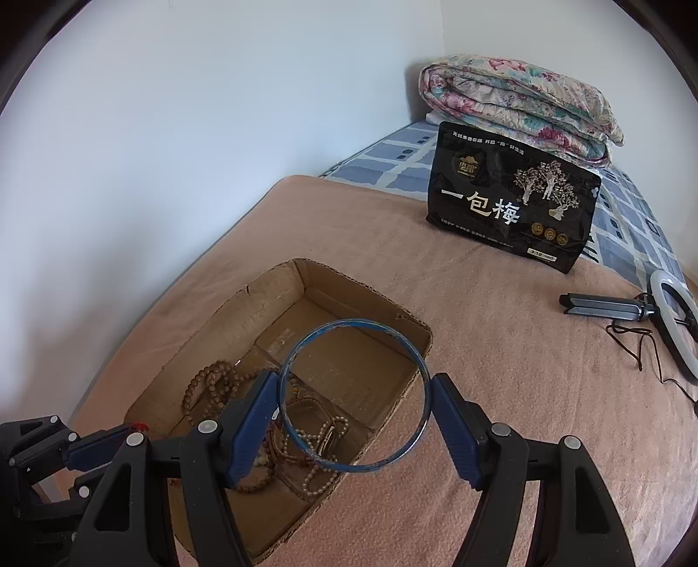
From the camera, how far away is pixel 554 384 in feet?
0.685

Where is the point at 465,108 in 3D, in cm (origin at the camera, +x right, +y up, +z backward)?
(38.1, 64.7, -66.0)

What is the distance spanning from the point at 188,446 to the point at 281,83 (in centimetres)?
55.5

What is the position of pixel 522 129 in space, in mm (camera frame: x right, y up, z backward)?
(565, 573, -608)

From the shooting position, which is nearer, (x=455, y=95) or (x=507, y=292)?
(x=507, y=292)

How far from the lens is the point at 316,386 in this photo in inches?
9.35

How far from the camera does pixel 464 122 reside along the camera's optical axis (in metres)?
0.709

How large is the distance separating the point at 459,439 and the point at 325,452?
0.513ft

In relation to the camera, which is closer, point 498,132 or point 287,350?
point 287,350

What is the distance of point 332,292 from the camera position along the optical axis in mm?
269

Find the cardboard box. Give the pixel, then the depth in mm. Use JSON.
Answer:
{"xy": [271, 301], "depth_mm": 275}

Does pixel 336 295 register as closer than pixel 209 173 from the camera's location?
Yes

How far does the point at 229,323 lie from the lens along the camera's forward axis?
24.5cm

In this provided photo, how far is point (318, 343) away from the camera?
0.265 metres

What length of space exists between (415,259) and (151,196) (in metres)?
0.387

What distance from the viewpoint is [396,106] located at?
2.308ft

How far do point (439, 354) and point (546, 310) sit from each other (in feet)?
0.515

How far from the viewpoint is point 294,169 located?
502 millimetres

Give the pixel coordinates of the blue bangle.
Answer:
(306, 349)
